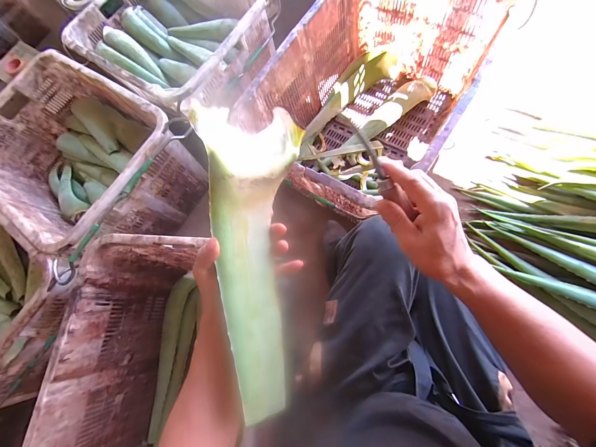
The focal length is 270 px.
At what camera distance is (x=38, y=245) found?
0.696 metres

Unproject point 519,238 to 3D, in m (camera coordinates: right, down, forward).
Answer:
(0.629, 0.042, 0.762)

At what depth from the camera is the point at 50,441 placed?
1.858ft

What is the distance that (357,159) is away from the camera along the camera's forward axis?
3.120ft

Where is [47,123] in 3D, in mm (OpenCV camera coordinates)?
(-1005, -402, 1077)

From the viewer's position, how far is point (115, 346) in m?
0.718

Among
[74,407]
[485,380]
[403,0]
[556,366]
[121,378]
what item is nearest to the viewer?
[556,366]

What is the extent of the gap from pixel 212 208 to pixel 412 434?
14.88 inches

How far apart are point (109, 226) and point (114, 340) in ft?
1.037

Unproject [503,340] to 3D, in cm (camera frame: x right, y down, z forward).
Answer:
(20.4, 11.6, 26.5)

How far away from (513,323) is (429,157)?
1.262ft

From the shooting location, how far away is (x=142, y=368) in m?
0.817

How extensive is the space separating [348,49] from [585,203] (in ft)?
2.874

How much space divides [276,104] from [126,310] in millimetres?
730

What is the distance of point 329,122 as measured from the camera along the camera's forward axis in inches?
40.75

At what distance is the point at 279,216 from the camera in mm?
946

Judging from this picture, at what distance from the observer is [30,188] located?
1.003 m

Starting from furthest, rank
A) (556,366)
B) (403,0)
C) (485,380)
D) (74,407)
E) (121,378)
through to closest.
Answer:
(403,0) → (121,378) → (74,407) → (485,380) → (556,366)

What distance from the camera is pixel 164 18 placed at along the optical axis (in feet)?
3.562

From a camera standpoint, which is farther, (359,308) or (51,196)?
(51,196)

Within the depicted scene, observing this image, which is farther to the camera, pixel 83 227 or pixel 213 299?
pixel 83 227

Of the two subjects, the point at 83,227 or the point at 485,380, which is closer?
the point at 485,380

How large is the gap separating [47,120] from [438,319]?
150.4 cm
